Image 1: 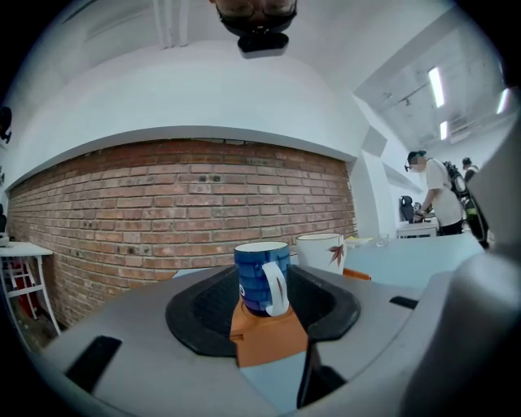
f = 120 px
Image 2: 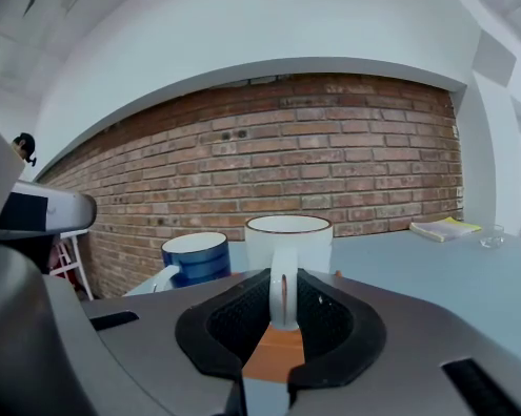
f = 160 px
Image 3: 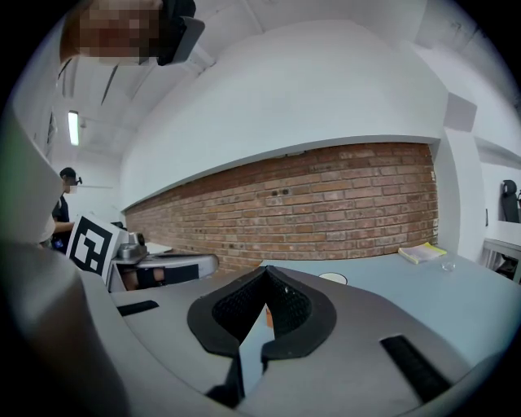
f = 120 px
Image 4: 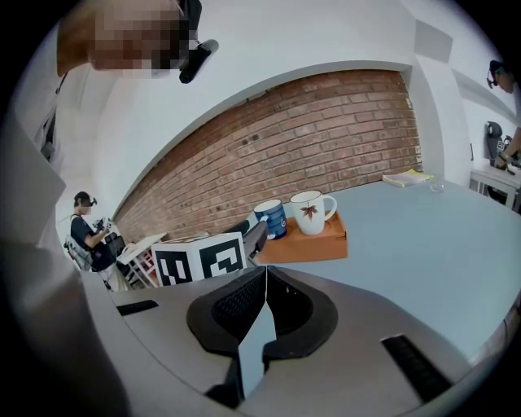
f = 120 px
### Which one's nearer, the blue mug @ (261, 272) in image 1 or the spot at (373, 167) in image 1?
blue mug @ (261, 272) in image 1

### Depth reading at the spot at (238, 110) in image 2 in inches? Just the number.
23.4

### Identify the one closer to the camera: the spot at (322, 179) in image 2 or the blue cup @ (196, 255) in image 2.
blue cup @ (196, 255) in image 2

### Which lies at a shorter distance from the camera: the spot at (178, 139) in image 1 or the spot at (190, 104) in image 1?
spot at (190, 104) in image 1

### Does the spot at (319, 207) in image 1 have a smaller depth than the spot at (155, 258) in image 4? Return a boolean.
False

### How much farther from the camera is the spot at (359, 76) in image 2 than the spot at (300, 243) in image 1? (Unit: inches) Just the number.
10.9

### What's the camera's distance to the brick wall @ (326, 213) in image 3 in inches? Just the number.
26.3

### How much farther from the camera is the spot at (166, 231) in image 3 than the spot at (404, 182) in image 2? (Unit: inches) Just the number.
31.5

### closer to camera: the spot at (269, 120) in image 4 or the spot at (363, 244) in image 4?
spot at (363, 244) in image 4

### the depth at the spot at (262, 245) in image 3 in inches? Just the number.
32.1

